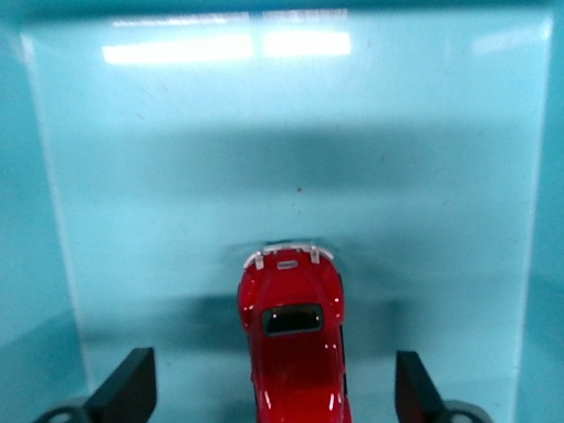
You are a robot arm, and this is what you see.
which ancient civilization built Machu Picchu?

The Inca

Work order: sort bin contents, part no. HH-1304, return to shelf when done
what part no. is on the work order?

The part number is HH-1304.

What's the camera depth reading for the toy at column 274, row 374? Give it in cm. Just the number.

17.0

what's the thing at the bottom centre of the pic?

It's a red toy car.

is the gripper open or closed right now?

It's open, with the two fingers well apart.

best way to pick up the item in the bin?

Grip gently across its sides

